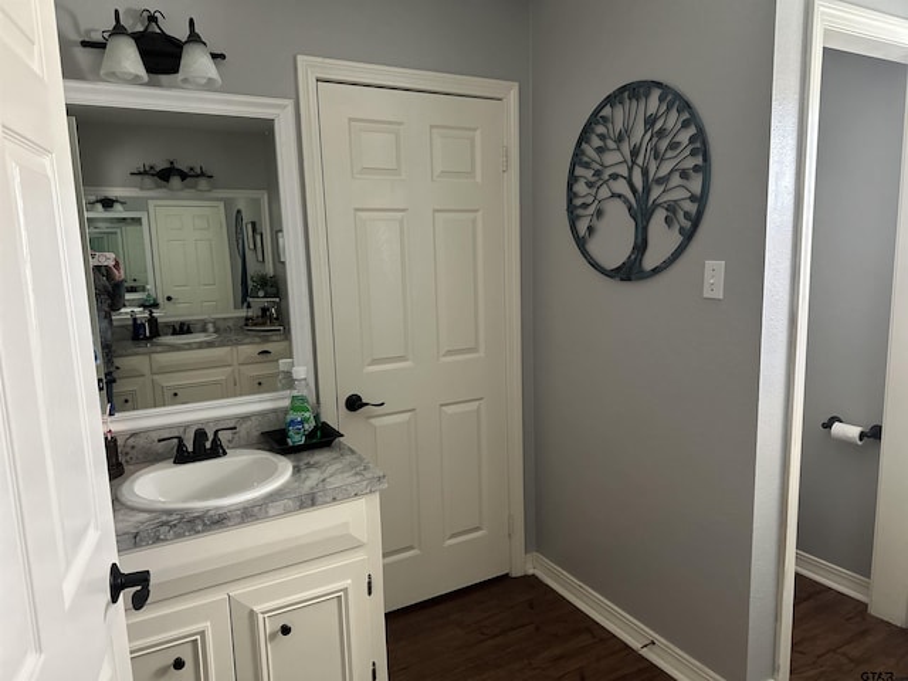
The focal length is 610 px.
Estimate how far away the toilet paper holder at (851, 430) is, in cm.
230.7
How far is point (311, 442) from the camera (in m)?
1.956
